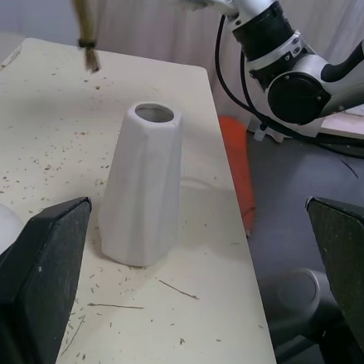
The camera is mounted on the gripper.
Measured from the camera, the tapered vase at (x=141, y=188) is 25.1 cm away.
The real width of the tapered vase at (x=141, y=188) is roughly 5.8 cm.
